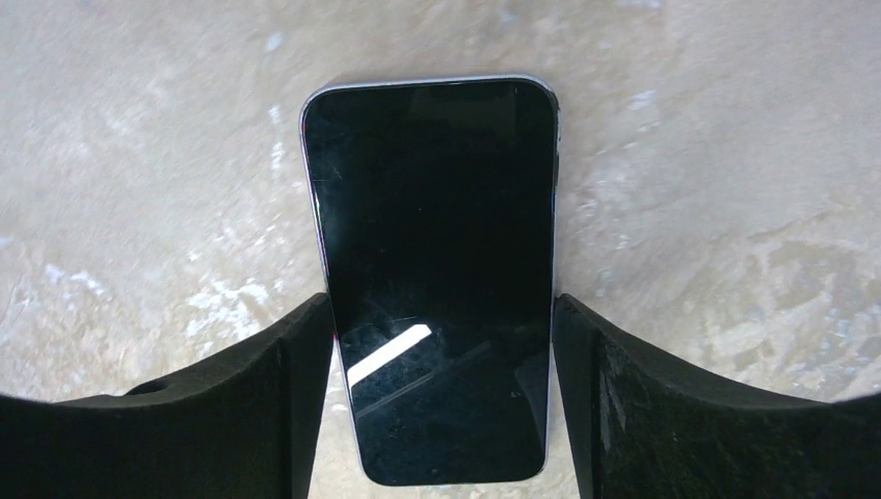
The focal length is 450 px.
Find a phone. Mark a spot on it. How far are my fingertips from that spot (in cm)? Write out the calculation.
Where the fingertips would meet: pixel (444, 303), depth ≈ 15.0 cm
Phone: pixel (429, 151), depth ≈ 12.5 cm
Ahead = object depth - fingertip depth = 12.5 - 15.0 = -2.5 cm
Right of the fingertips ≈ -0.4 cm
Down from the fingertips ≈ -4.4 cm
Distance = √(ahead² + right² + down²) = √((-2.5)² + (-0.4)² + (-4.4)²) = 5.1 cm
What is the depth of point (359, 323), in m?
0.14
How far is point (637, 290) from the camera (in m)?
0.15
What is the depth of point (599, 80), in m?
0.12
